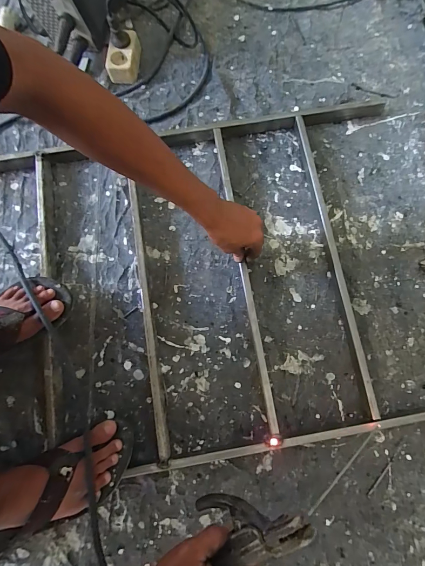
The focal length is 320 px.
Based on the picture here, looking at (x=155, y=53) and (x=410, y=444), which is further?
(x=155, y=53)

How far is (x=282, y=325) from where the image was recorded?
57.7 cm

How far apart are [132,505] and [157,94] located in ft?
2.690

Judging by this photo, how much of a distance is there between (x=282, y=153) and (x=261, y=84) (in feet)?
0.605

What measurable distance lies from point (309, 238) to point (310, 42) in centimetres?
48.8

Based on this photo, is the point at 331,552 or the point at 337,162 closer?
the point at 331,552

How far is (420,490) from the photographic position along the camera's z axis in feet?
1.593

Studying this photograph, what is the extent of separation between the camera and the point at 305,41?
73.7 centimetres

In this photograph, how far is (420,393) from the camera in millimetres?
526

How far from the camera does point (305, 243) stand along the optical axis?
61.6 centimetres

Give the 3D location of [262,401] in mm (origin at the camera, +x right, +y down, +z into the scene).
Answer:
(93, 213, 554)

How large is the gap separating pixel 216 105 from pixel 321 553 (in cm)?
87.7

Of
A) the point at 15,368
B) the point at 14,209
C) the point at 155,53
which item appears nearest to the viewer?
the point at 15,368

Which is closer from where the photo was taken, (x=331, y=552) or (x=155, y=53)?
(x=331, y=552)

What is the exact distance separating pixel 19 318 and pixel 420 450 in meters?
0.714

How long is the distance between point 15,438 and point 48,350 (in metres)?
0.163

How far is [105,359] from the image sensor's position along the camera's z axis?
0.600 metres

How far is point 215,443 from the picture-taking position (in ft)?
1.800

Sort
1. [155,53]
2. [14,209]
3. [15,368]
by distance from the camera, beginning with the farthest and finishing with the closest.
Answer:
1. [155,53]
2. [14,209]
3. [15,368]

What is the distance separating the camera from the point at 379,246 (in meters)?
0.600

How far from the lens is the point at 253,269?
0.612 m

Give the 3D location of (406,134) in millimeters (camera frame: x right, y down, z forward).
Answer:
(423, -318, 648)

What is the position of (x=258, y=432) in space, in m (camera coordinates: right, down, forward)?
(0.085, 0.265, 0.544)
